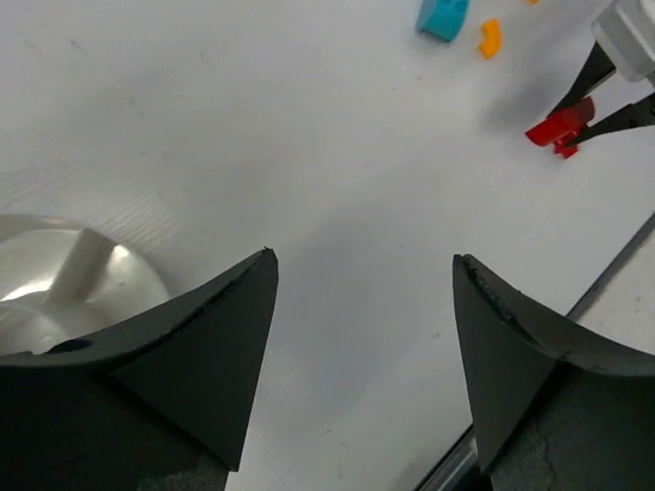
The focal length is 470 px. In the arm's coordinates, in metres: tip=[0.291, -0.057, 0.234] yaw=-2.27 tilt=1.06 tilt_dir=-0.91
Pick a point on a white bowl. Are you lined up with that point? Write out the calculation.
White bowl: pixel (72, 276)
Spot straight below the gripper: (270, 268)
Gap right in the picture ≈ -0.116 m
Gap up in the picture ≈ -0.007 m
Picture right, in the arm's axes = (cos(yaw), sin(yaw)) = (cos(-2.27), sin(-2.27)) = (-0.644, -0.765)
Picture up, in the arm's axes = (-sin(yaw), cos(yaw)) = (0.765, -0.644)
Move = gap right × picture right + gap up × picture up = -0.116 × (-0.644, -0.765) + (-0.007) × (0.765, -0.644) = (0.069, 0.093) m
Goal = tip + move = (0.291, -0.057) + (0.069, 0.093) = (0.360, 0.036) m
Length of the move = √(0.069² + 0.093²) = 0.116 m
Lined up (within 0.02 m)? 0.116 ≥ 0.02, so no
